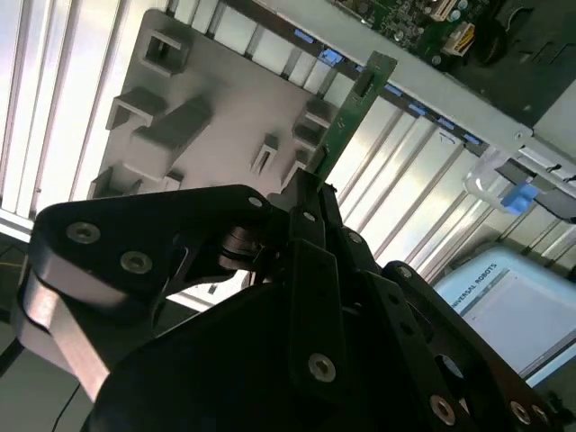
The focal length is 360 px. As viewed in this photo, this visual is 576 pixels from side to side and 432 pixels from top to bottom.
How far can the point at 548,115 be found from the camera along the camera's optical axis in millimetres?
198

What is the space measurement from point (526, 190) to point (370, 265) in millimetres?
166

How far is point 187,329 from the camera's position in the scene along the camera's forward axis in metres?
0.069

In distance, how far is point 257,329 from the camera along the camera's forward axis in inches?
2.99

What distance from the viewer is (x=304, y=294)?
82 millimetres

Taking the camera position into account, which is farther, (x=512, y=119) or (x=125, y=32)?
(x=125, y=32)

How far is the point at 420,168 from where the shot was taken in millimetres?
389

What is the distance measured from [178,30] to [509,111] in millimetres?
281

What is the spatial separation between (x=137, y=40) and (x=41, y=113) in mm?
137

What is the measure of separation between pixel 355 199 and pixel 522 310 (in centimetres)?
26.5

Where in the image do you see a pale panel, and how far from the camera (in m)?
(517, 315), 0.452 m

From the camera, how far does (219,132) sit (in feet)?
1.208

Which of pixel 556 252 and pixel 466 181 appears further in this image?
pixel 556 252

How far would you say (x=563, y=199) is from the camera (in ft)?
0.757

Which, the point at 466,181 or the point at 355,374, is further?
the point at 466,181

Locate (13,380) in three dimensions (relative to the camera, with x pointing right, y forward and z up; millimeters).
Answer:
(-1040, 1345, -637)

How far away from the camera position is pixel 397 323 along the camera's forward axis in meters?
0.086

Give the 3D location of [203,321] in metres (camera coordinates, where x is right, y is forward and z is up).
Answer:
(-0.017, 0.072, -0.022)
